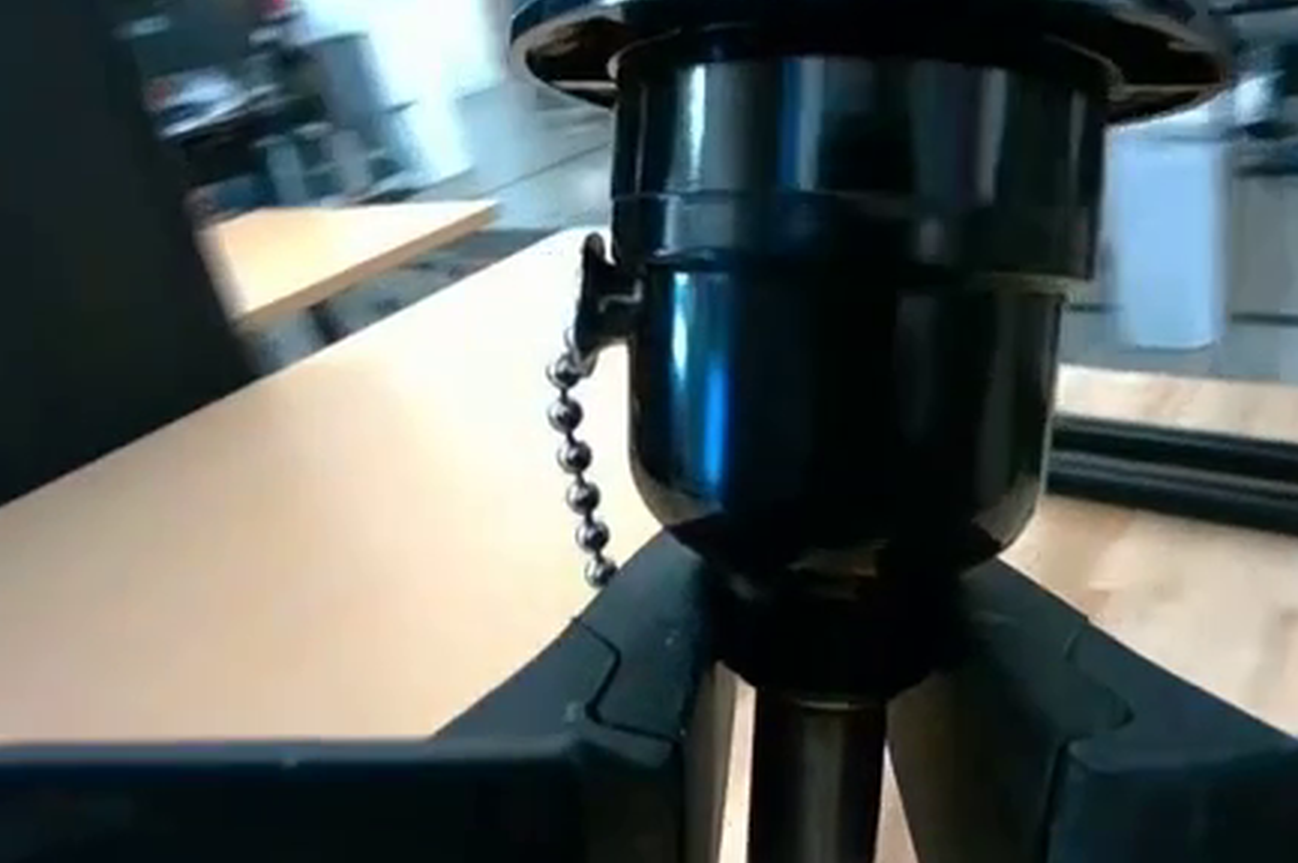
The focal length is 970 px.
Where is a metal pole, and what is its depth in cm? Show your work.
Position in the image: (813, 738)
Edges: (754, 795), (880, 805)
Size in pixels = √((880 - 754)² + (805 - 795)²) = 126 px
True size ≈ 1.2 cm
Distance = focal length · true size / size in pixels = 970 · 1.2 / 126 = 9.2 cm
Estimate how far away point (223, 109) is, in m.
2.471
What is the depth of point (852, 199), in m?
0.075
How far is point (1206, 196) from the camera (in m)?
2.094
